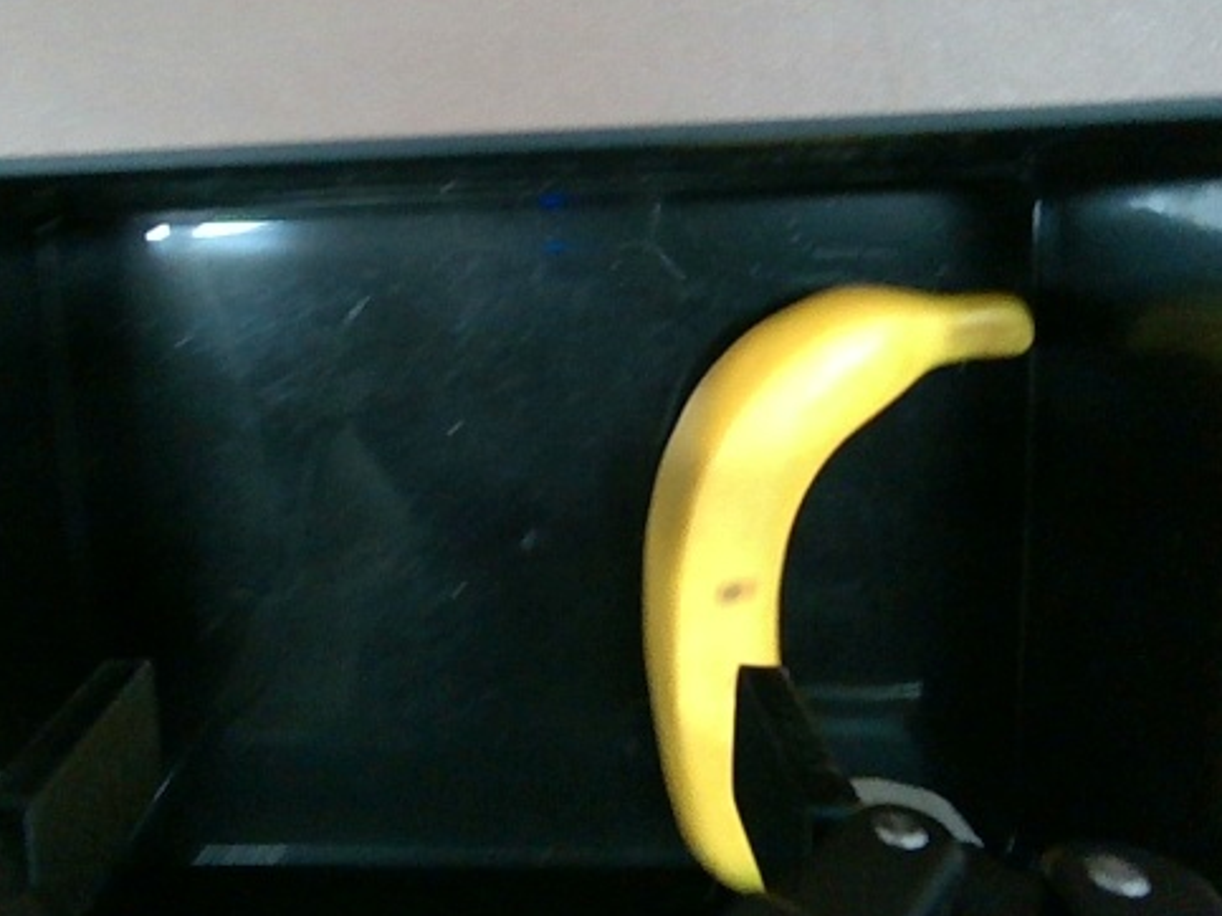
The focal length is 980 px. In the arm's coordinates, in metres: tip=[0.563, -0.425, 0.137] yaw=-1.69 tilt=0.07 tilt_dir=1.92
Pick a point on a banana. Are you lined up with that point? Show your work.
Banana: at (724, 540)
Where the gripper would land: (501, 494)
Gap right in the picture ≈ 0.062 m
Gap up in the picture ≈ -0.002 m
Picture right, in the arm's axes = (cos(yaw), sin(yaw)) = (cos(-1.69), sin(-1.69)) = (-0.119, -0.993)
Picture up, in the arm's axes = (-sin(yaw), cos(yaw)) = (0.993, -0.119)
Move = gap right × picture right + gap up × picture up = 0.062 × (-0.119, -0.993) + (-0.002) × (0.993, -0.119) = (-0.009, -0.061) m
Goal = tip + move = (0.563, -0.425) + (-0.009, -0.061) = (0.554, -0.486) m
Distance to move = √((-0.009)² + (-0.061)²) = 0.062 m
Lined up (within 0.02 m)? 0.062 ≥ 0.02, so no
